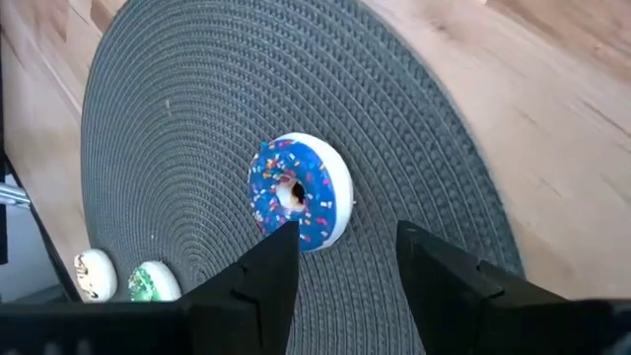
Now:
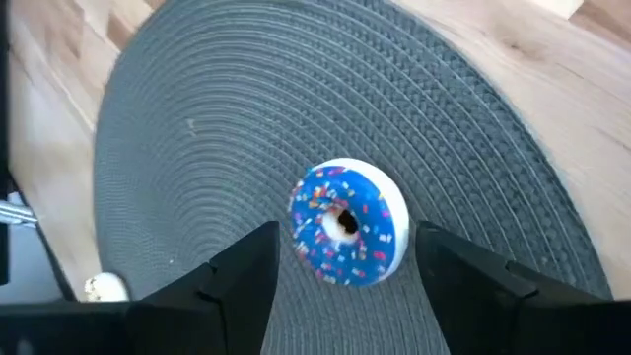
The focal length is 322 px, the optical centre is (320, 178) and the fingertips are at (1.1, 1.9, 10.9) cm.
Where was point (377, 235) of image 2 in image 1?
[318, 202]
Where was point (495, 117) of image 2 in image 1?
[425, 94]
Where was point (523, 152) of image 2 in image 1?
[448, 125]
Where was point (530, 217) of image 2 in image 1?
[455, 185]
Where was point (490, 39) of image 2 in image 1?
[421, 21]
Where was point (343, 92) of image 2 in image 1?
[298, 72]
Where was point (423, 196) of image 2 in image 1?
[366, 169]
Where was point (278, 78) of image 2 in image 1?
[242, 59]
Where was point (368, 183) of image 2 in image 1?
[311, 154]
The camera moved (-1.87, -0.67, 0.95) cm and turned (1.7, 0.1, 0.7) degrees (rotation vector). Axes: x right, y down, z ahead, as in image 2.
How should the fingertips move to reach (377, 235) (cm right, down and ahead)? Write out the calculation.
Match in image 1: (318, 202)
Lens distortion: small
Corrected for the turn = (318, 202) rotated by (-1.7, -0.1, -0.7) degrees = (318, 212)
Disparity in x = 318 − 377 = -59 px
Pixels from centre = 318 − 320 = -2 px
Depth = (focal length × move right − pixels from centre × move ahead) / disparity = (322 × (-1.87) − (-2) × 0.95) / (-59) = (-602.14 − (-1.9)) / (-59) = -600.24 / (-59) = 10.2 cm
Right of the camera = (x − centre x) × depth / focal length = (377 − 320) × 10.2 / 322 = 1.8 cm
Down from the camera = (y − centre y) × depth / focal length = (235 − 178) × 10.2 / 322 = 1.8 cm
From the fingertips = (right, down, depth) − fingertips = (1.8, 1.8, 10.2) − (1.1, 1.9, 10.9) = (0.7, -0.1, -0.7) cm
Is that point where the fingertips would close? yes
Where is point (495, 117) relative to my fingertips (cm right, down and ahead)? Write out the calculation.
Match in image 1: (425, 94)
Lens distortion: small
Corrected for the turn = (425, 94) rotated by (-1.7, -0.1, -0.7) degrees = (423, 103)
Disparity in x = 423 − 495 = -72 px
Pixels from centre = 423 − 320 = 103 px
Depth = (focal length × move right − pixels from centre × move ahead) / disparity = (322 × (-1.87) − 103 × 0.95) / (-72) = (-602.14 − 97.85) / (-72) = -699.99 / (-72) = 9.7 cm
Right of the camera = (x − centre x) × depth / focal length = (495 − 320) × 9.7 / 322 = 5.3 cm
Down from the camera = (y − centre y) × depth / focal length = (117 − 178) × 9.7 / 322 = -1.8 cm
From the fingertips = (right, down, depth) − fingertips = (5.3, -1.8, 9.7) − (1.1, 1.9, 10.9) = (4.2, -3.7, -1.2) cm
Is that point where the fingertips would close? no
